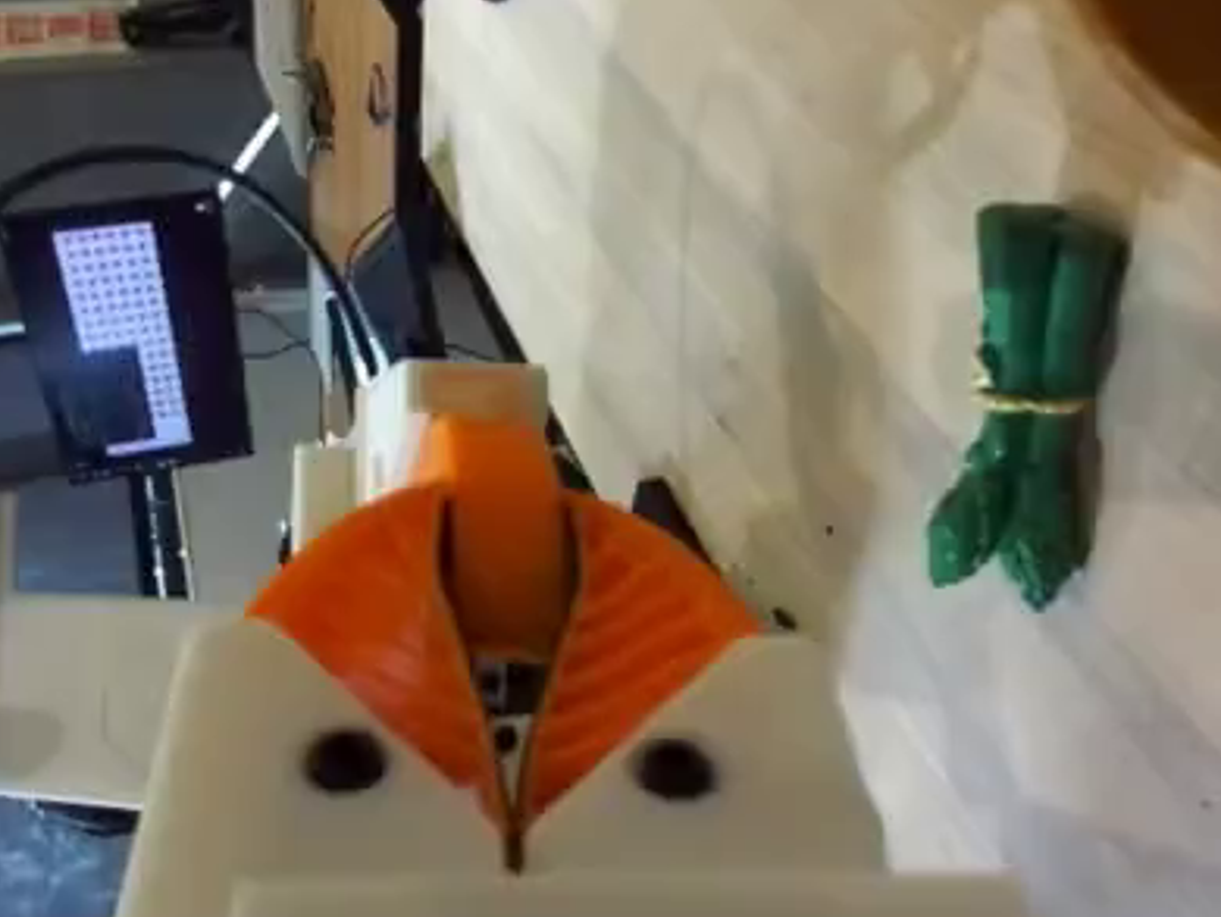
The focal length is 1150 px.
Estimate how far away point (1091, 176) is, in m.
0.266
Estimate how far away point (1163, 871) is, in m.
0.276
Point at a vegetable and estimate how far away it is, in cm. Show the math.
Pixel: (1025, 399)
Opposite edges: (1002, 571), (1061, 204)
Span in pixels = √((1061 - 1002)² + (571 - 204)²) = 372 px
Physical span ≈ 9.1 cm
Distance = focal length × physical span / span in pixels = 1150 × 9.1 / 372 = 28.1 cm
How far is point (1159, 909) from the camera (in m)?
0.278
